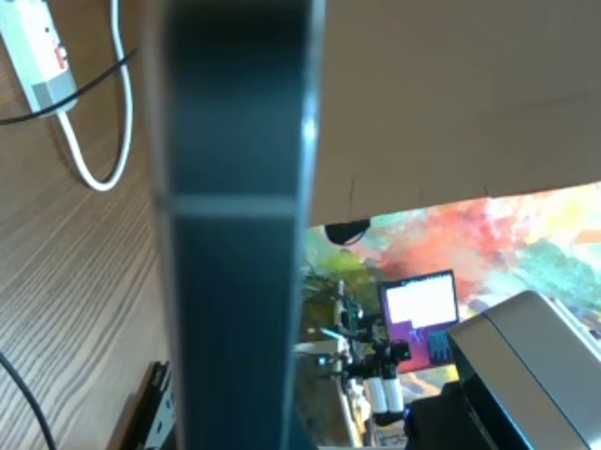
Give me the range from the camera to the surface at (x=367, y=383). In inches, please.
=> 87.6 in
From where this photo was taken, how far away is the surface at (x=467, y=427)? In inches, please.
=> 7.4 in
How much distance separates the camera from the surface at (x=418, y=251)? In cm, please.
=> 268.2 cm
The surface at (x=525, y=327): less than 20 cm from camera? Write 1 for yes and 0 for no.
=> 1
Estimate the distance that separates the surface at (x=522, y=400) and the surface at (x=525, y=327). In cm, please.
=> 1.8 cm
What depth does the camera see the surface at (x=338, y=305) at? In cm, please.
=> 254.2 cm
